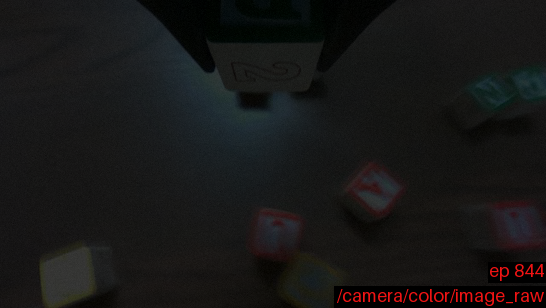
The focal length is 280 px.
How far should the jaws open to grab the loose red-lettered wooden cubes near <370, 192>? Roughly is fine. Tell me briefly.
4cm, roughly.
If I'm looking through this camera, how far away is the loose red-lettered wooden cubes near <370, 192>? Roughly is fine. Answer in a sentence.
I'd say 19cm.
